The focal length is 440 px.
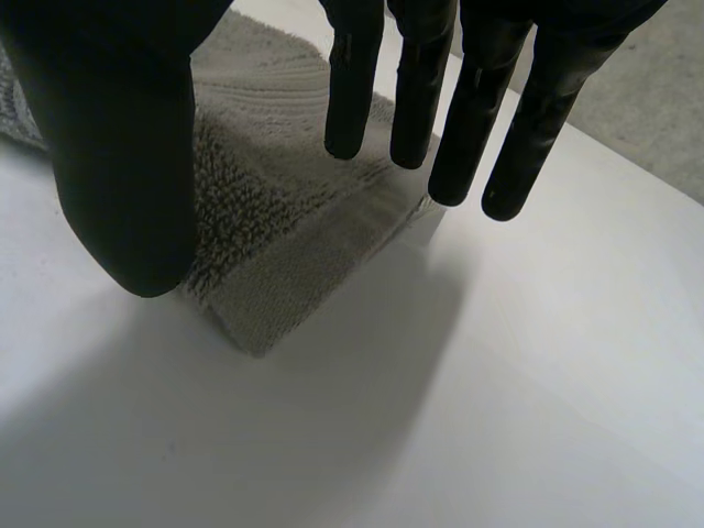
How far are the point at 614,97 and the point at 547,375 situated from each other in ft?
1.54

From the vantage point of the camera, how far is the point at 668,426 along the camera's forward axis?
0.926 feet

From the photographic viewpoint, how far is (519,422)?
23.9 cm

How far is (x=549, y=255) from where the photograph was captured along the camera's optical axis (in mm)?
342

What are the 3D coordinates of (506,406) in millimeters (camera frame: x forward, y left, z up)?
(242, -89, -82)

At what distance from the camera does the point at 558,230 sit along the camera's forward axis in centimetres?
37.3

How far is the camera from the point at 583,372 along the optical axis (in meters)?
0.28

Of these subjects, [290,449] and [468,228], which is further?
[468,228]

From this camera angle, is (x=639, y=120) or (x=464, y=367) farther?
(x=639, y=120)

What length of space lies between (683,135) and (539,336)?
1.504ft

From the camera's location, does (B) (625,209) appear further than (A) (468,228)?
Yes

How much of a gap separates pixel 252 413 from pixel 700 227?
56.1 centimetres

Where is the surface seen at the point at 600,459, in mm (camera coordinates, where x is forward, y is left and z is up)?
(248, -146, -115)

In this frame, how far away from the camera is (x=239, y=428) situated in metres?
0.19

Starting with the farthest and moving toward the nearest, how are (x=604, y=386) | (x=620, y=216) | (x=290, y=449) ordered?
1. (x=620, y=216)
2. (x=604, y=386)
3. (x=290, y=449)

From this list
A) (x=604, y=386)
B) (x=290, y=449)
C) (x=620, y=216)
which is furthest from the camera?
(x=620, y=216)

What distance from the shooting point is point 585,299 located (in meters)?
0.33

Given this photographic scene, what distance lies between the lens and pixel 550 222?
0.38 m

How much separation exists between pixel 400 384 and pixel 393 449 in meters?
0.03

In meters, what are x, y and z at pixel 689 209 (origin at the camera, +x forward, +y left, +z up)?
(0.530, -0.422, 0.063)

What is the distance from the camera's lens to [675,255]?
0.43 metres

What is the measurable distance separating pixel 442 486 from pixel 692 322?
0.975 ft

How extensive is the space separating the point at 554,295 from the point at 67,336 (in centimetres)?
30.1
